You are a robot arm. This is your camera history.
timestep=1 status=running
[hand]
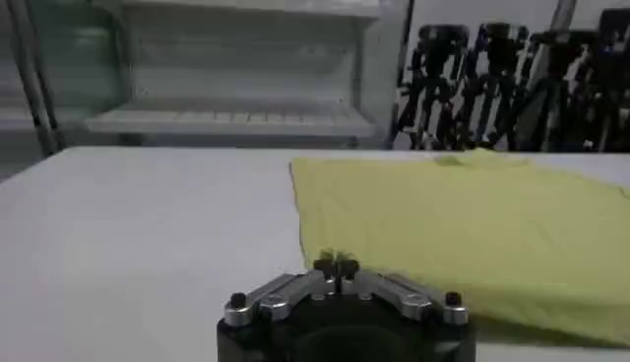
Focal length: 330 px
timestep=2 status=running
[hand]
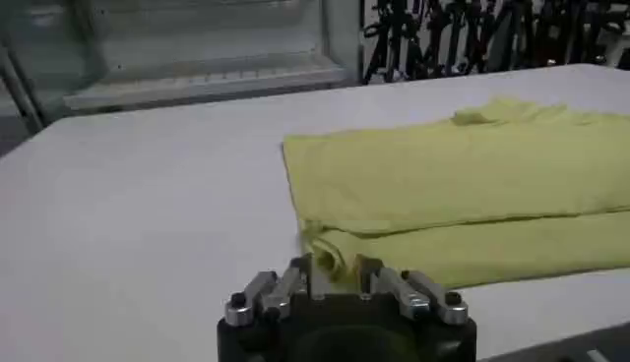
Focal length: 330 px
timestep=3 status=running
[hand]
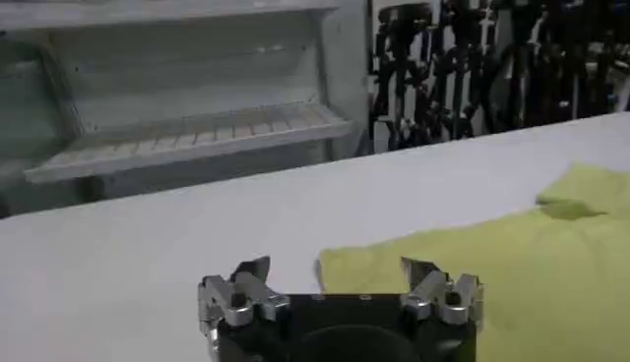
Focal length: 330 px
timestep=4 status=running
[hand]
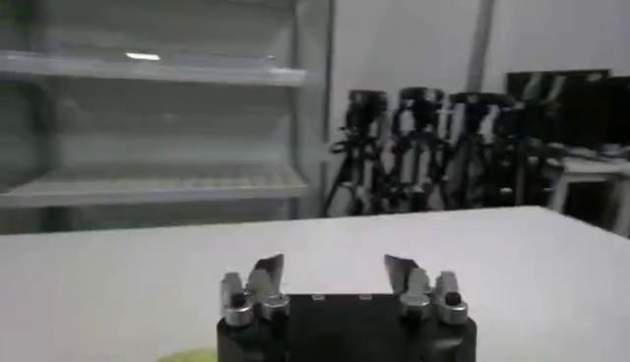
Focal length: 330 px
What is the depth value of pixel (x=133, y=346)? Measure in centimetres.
around 31.6 centimetres
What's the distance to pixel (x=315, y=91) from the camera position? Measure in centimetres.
around 103.1 centimetres
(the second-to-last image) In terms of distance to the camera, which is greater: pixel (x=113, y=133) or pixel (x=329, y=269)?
pixel (x=113, y=133)
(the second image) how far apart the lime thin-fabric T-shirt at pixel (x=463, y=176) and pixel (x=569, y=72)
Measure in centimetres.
around 61.3 centimetres
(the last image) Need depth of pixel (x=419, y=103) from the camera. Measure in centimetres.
around 132.4 centimetres
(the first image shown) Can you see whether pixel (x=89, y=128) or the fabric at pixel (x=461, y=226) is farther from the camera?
pixel (x=89, y=128)
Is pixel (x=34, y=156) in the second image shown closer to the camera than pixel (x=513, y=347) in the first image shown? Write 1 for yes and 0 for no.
0
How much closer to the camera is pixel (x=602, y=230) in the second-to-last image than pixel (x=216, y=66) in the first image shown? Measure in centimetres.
94.0 centimetres
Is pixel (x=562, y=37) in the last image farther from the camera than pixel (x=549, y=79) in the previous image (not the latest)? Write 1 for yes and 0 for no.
1
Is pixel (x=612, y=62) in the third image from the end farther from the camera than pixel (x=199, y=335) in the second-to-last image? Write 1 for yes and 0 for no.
1
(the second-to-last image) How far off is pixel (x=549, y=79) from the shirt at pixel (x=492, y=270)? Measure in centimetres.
around 130.0 centimetres
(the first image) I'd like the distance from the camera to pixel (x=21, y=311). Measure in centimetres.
around 23.8 centimetres
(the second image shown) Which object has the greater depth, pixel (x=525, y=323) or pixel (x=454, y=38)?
pixel (x=454, y=38)
